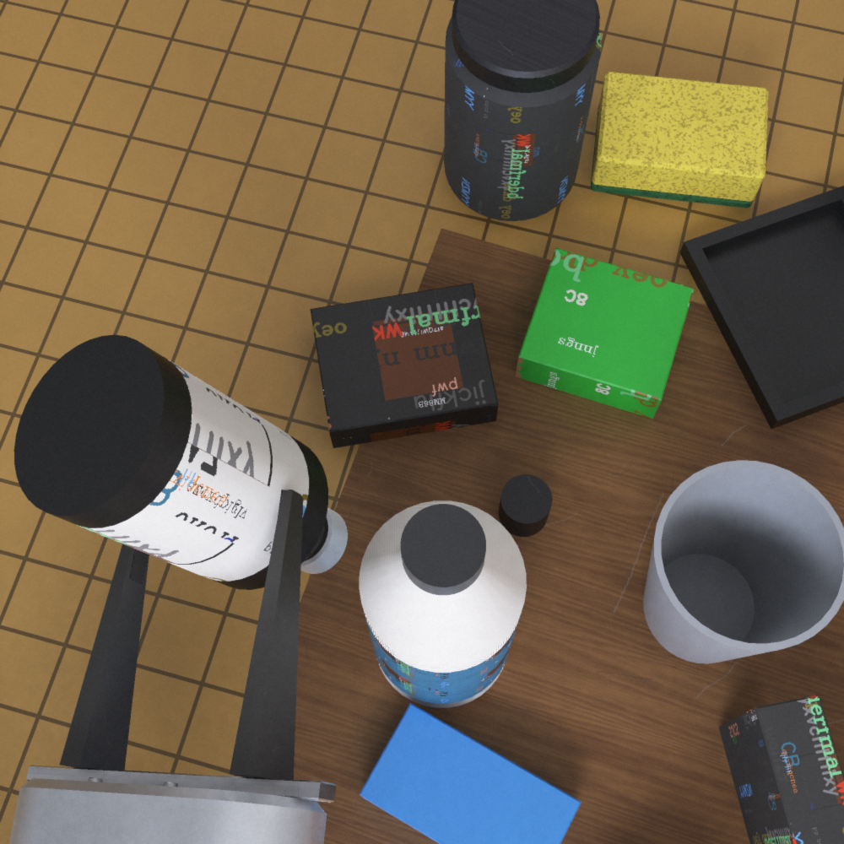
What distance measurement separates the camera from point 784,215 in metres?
0.654

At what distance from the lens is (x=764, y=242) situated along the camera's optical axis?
0.659 m

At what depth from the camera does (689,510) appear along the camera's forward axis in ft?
1.764

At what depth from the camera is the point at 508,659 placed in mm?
584

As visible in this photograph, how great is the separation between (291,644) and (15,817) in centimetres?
11.7

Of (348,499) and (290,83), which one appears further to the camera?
(290,83)

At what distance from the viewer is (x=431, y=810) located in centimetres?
53.4

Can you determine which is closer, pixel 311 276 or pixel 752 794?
pixel 752 794

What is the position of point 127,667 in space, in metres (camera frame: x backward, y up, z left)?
(-0.473, -0.096, 0.115)

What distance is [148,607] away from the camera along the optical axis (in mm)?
595

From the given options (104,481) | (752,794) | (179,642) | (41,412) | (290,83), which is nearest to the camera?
(104,481)

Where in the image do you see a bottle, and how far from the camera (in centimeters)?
(168, 465), 40.7 centimeters

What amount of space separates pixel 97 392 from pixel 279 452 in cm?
7.6

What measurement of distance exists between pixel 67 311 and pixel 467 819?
13.30 inches

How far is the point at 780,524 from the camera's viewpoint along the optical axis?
53.8cm

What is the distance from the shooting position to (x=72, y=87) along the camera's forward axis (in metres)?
0.704

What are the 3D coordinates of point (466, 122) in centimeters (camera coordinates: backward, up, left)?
(-59.6, 14.8, -2.2)

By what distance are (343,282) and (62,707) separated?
262mm
